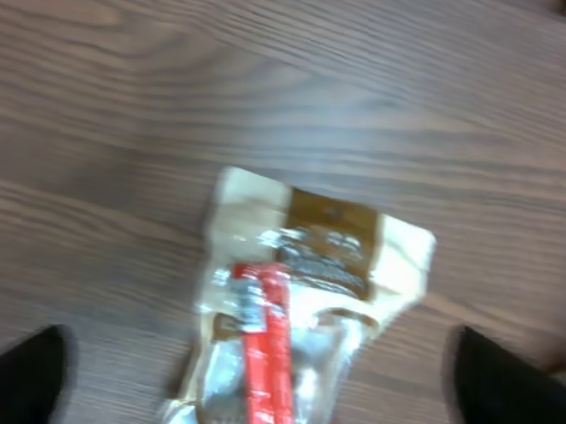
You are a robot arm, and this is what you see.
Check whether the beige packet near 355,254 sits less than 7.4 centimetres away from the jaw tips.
No.
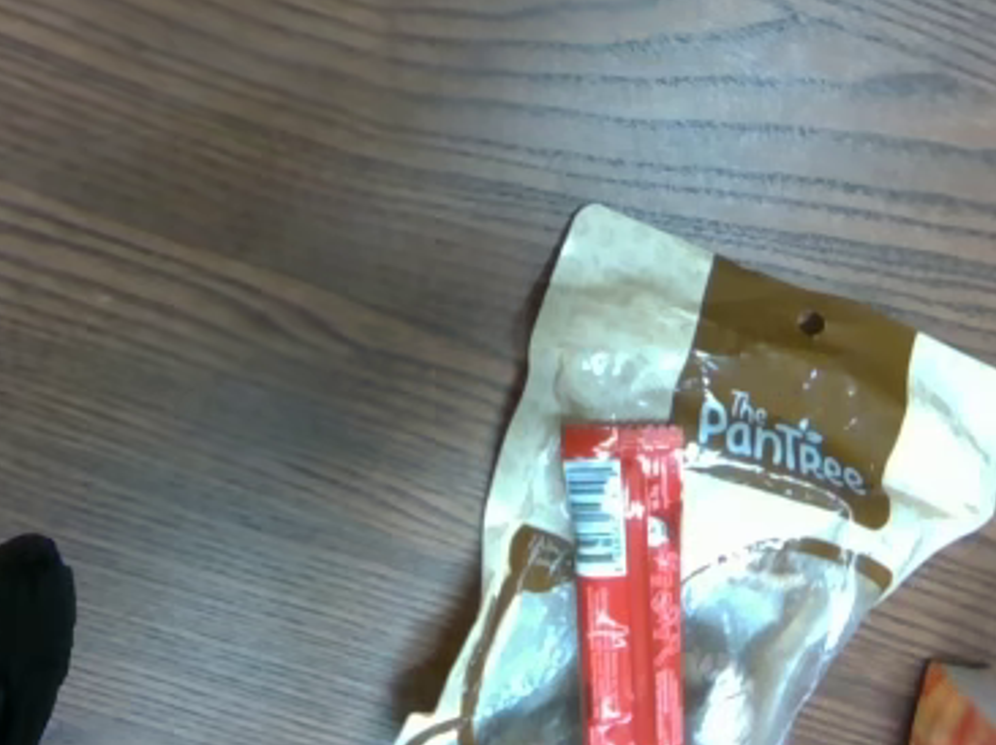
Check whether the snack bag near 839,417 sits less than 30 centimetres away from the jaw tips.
Yes.
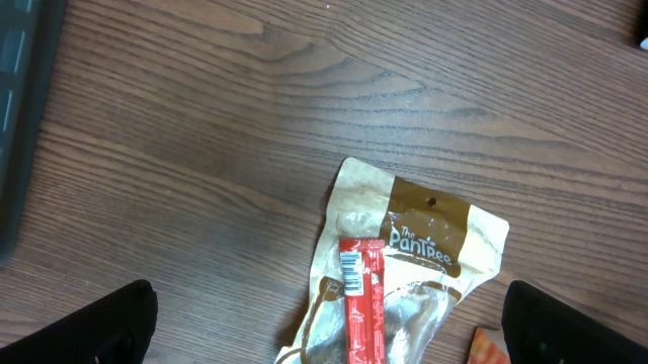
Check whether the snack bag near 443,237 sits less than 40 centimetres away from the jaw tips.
Yes.
